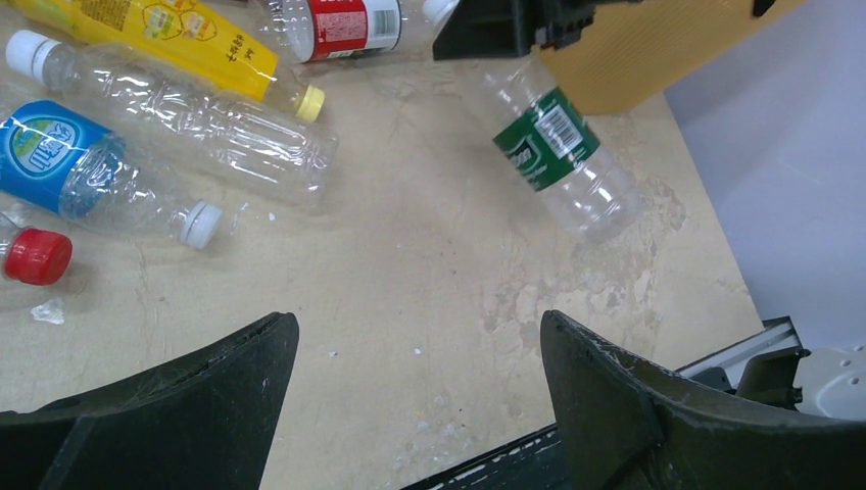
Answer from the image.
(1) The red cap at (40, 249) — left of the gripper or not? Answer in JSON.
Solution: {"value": true}
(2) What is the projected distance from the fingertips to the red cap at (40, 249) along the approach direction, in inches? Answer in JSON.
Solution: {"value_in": 3.3}
